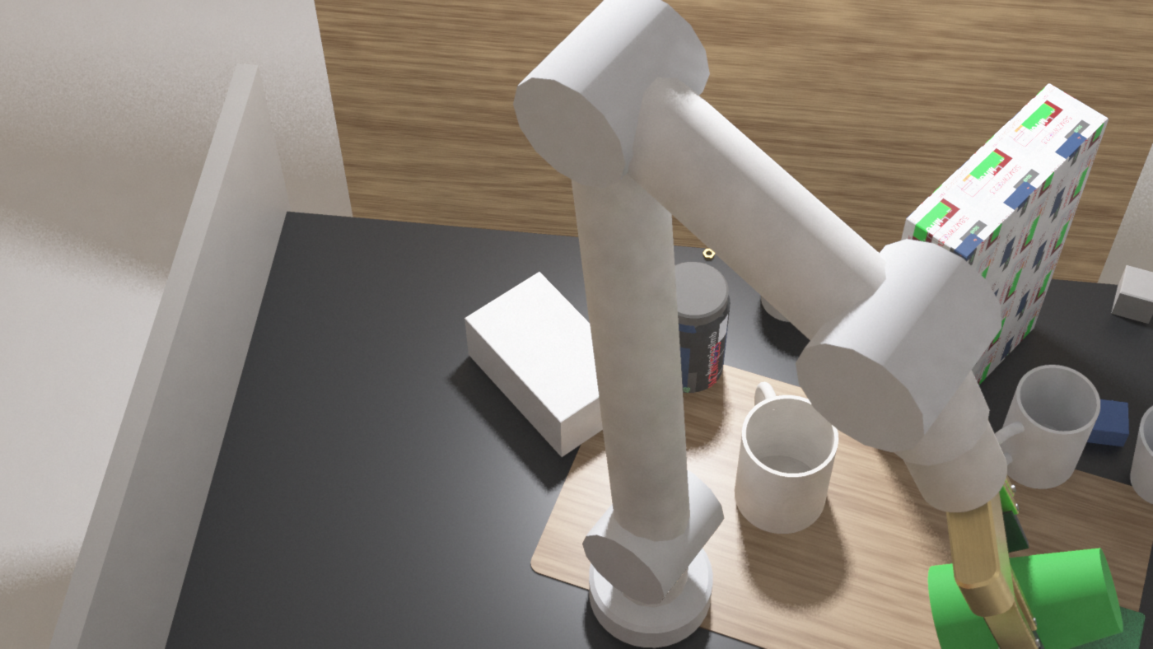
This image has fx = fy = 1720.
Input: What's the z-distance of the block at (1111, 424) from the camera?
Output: 1.54 m
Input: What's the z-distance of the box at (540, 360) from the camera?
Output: 1.53 m
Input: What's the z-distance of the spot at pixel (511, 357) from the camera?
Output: 1.54 m
